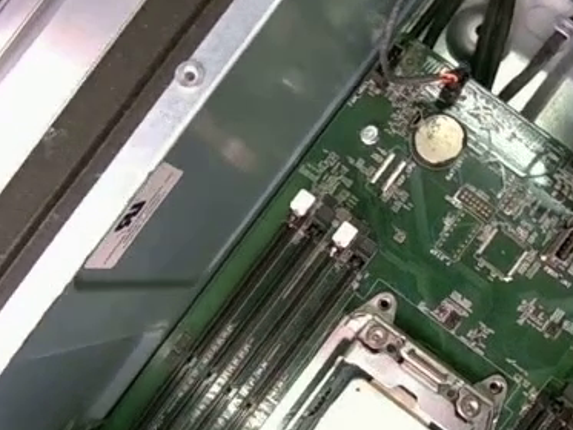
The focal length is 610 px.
**Next: depth of pixel x=13, y=76 minus depth of pixel x=460, y=266. Report lengths in m. Return JSON.**
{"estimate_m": 0.055}

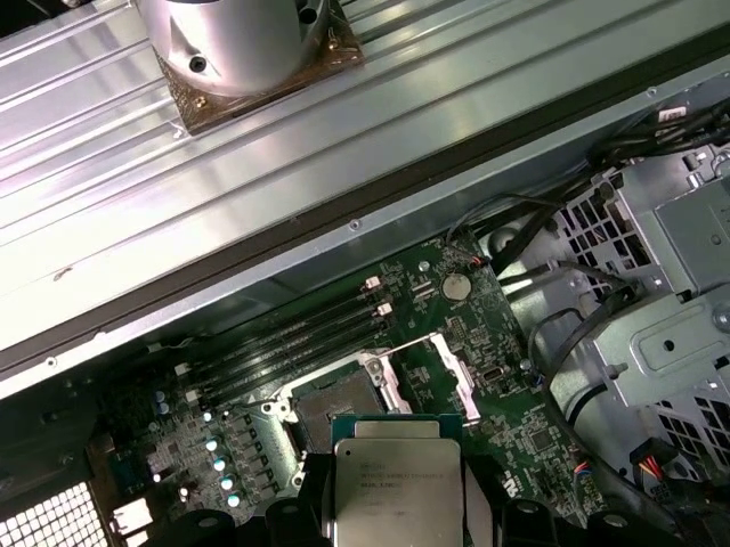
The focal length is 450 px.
**Next: depth of pixel x=404, y=58 minus depth of pixel x=633, y=194. Report lengths in m. Return JSON.**
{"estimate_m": 0.123}

